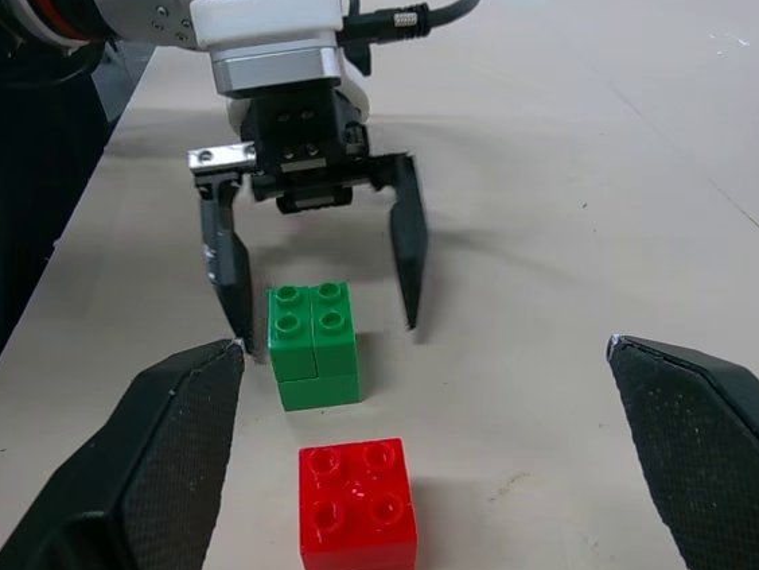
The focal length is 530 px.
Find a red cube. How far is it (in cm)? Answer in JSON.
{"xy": [358, 516], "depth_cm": 13.8}
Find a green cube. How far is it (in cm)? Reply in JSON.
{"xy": [312, 344], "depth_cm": 18.3}
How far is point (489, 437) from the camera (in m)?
0.193
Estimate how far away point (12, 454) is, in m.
0.194
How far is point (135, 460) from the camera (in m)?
0.060
